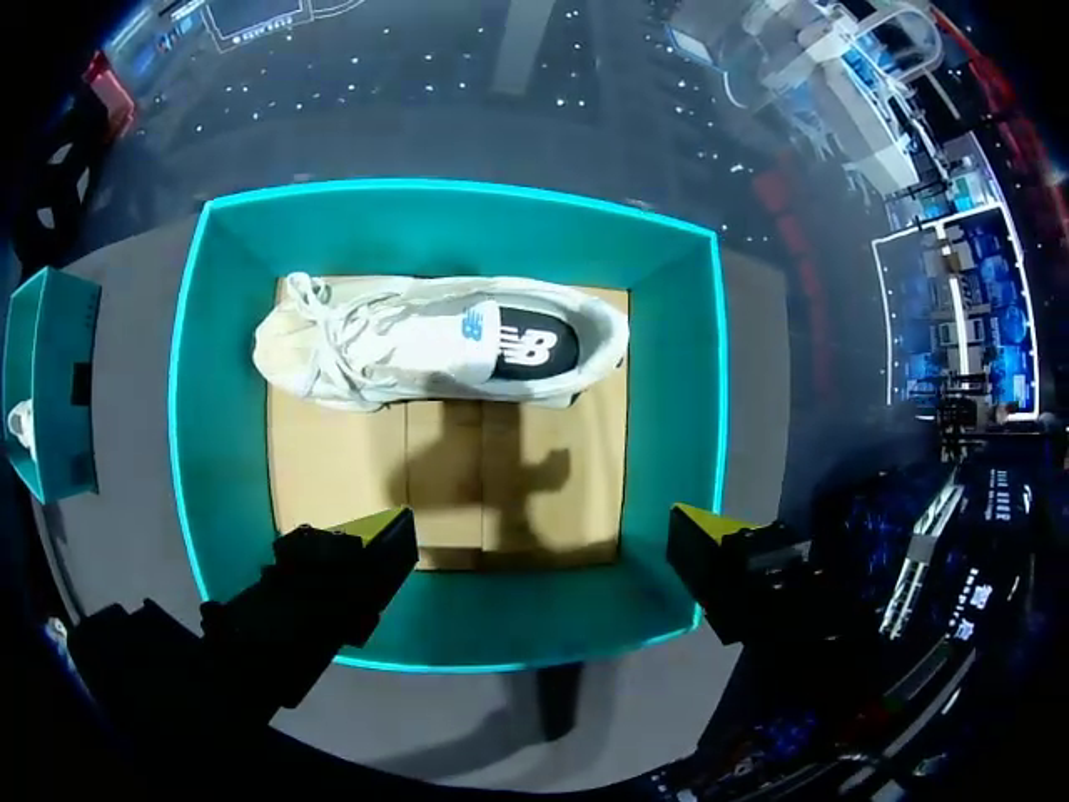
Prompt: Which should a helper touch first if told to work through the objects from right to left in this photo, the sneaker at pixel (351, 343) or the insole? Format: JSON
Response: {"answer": "the insole"}

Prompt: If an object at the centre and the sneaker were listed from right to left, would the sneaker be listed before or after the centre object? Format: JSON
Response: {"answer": "after"}

